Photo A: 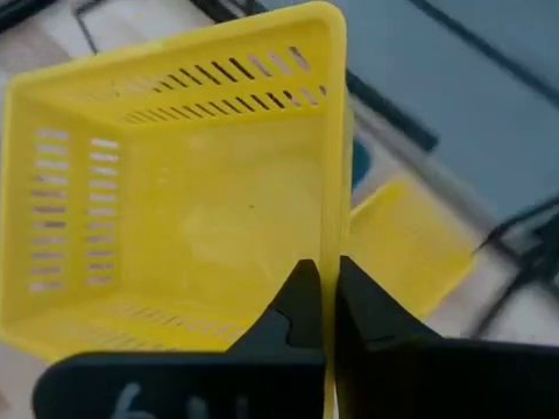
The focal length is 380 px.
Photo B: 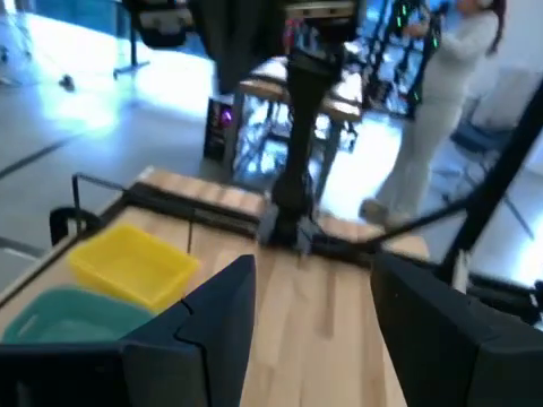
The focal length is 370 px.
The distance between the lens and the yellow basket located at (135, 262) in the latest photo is 62.0 centimetres.
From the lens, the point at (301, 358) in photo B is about 59.2 centimetres away.
